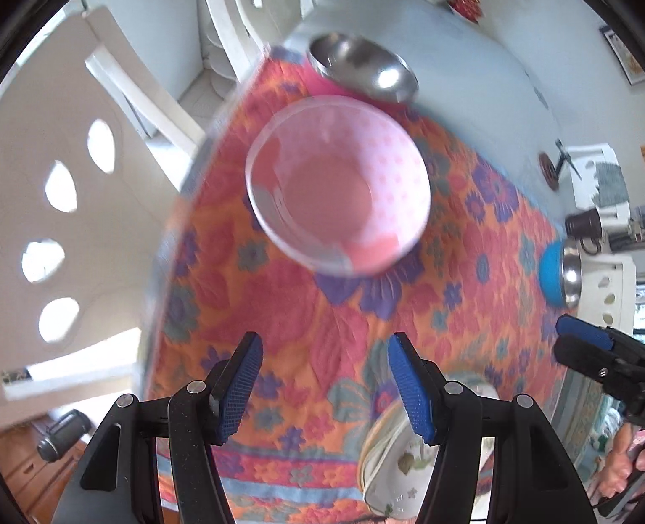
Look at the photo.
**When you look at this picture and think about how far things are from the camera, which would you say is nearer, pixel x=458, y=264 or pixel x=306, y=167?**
pixel x=306, y=167

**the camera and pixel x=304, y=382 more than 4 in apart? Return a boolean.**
True

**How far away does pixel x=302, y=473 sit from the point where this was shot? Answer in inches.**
7.9

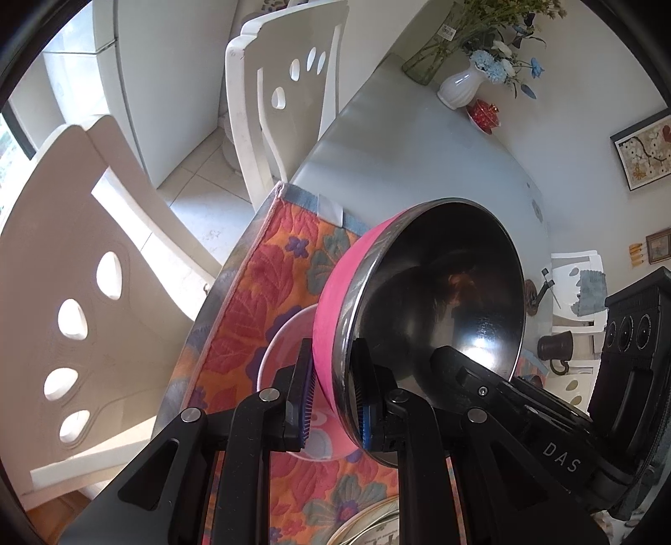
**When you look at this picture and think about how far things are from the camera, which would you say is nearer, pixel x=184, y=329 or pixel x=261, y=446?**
pixel x=261, y=446

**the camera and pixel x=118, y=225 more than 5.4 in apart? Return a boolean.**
True

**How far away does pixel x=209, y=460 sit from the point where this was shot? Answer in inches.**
2.3

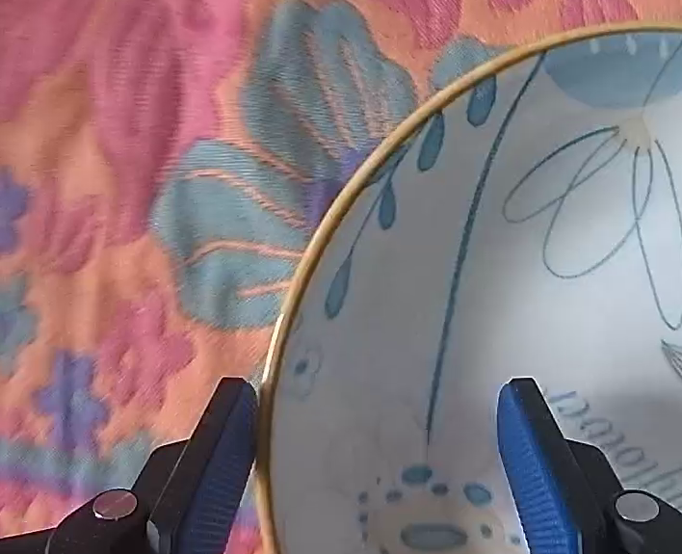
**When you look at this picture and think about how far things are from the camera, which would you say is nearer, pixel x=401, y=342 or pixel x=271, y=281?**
pixel x=401, y=342

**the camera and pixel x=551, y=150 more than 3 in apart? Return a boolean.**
True

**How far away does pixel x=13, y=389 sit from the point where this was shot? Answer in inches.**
6.7

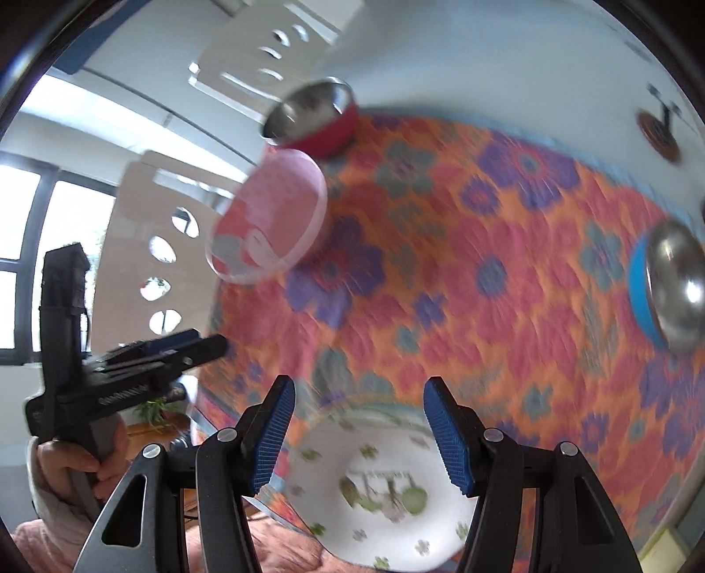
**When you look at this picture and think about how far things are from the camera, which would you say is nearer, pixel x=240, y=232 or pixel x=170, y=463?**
pixel x=170, y=463

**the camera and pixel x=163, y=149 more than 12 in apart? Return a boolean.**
True

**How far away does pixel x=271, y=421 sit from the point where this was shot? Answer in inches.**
3.4

